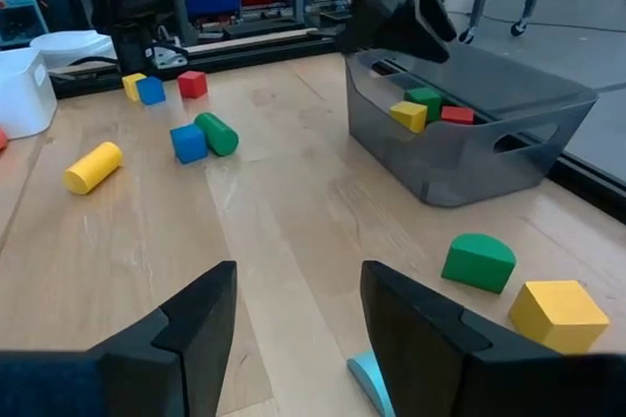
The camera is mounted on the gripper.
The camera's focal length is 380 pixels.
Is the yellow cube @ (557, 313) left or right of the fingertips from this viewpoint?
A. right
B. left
A. right
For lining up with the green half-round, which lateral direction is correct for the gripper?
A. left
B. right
B. right
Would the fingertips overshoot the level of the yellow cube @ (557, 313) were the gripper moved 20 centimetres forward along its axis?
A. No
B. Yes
B. Yes
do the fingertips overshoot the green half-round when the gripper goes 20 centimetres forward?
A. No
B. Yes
B. Yes
